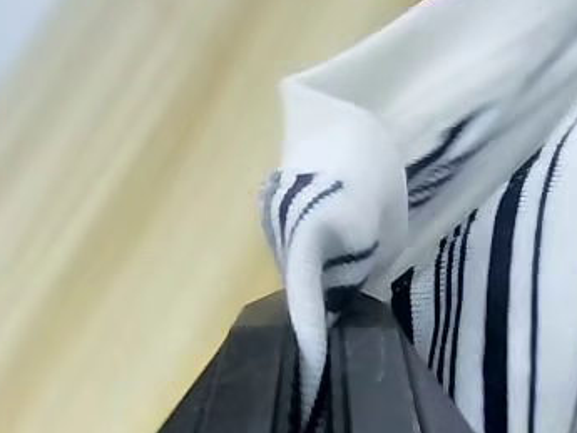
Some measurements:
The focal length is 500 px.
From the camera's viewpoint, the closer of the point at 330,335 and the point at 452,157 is the point at 330,335.
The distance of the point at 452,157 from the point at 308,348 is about 3 inches.
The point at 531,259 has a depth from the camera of 4 inches.
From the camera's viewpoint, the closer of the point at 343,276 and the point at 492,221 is the point at 343,276.
